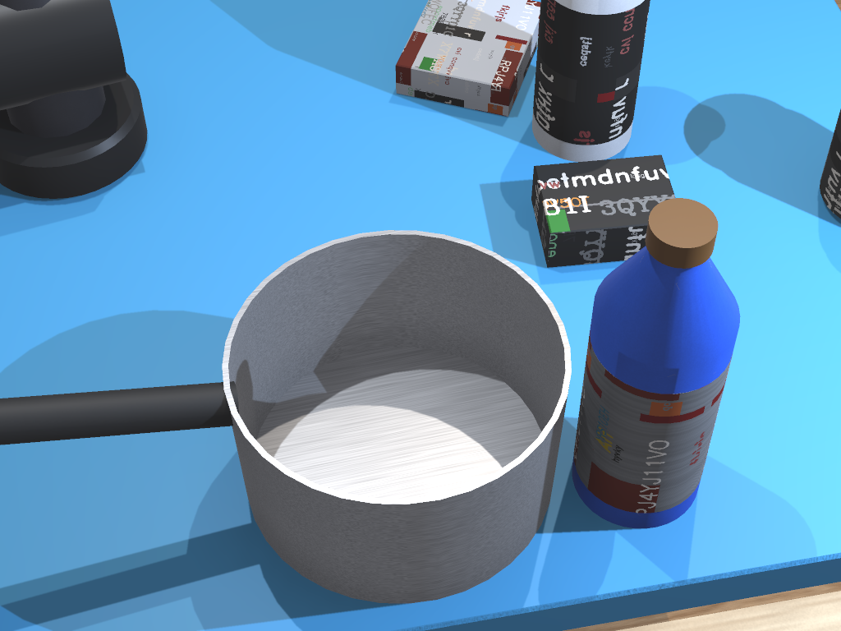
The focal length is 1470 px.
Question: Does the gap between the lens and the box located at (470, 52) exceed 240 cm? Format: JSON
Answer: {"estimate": false}

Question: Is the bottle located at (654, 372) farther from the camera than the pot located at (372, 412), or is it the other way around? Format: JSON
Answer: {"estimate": "pot"}

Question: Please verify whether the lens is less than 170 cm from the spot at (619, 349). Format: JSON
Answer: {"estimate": true}

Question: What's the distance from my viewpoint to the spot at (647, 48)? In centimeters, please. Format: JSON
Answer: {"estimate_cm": 101.2}

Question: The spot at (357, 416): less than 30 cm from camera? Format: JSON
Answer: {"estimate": false}

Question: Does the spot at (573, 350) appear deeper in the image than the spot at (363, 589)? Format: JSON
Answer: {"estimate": true}

